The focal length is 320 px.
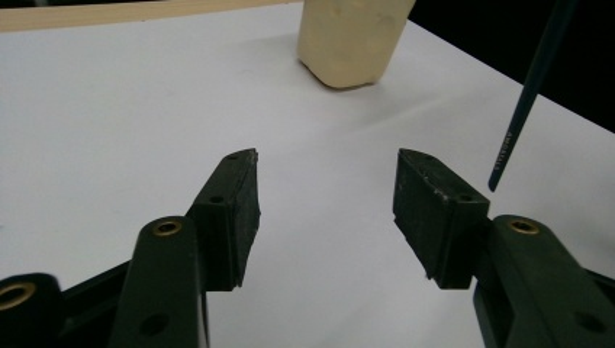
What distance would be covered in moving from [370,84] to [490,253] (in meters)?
0.301

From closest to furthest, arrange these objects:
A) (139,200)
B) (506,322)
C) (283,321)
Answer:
1. (506,322)
2. (283,321)
3. (139,200)

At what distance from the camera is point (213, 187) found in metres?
0.082

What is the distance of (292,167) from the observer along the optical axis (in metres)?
0.243

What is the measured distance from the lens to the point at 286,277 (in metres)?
0.183

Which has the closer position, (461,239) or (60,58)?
(461,239)

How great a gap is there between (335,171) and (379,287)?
95mm

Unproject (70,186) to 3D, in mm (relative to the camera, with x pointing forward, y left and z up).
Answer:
(196, 148, -8)

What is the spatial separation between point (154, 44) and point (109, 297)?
326 mm

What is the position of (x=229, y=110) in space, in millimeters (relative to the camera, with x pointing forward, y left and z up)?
(275, 67, 55)

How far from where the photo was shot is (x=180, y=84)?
287 millimetres

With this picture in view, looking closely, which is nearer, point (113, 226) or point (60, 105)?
point (113, 226)

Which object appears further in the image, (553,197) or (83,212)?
(553,197)

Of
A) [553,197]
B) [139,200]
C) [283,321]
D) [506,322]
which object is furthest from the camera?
[553,197]

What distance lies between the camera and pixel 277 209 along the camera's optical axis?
0.214m

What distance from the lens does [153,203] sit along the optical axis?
0.199m

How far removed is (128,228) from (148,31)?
0.254 metres

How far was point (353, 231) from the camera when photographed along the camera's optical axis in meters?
0.214

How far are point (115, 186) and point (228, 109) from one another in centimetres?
11.2

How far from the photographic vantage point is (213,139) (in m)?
0.248

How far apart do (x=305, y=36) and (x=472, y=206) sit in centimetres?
28.5

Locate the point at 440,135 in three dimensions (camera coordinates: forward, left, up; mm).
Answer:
(311, -133, 37)

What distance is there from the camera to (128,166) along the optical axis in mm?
215
